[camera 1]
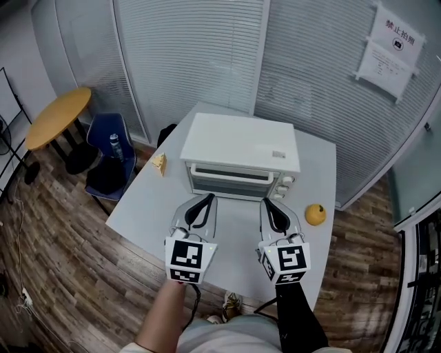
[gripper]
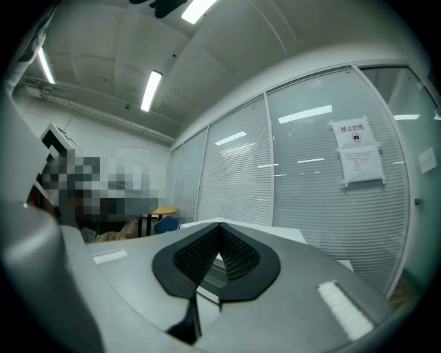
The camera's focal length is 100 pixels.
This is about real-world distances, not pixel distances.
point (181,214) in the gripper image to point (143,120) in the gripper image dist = 10.7 feet
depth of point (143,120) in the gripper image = 9.0 feet
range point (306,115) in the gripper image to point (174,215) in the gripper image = 8.4 feet
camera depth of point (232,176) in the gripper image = 3.7 feet
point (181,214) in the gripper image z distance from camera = 5.8 feet
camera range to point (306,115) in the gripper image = 2.2 feet
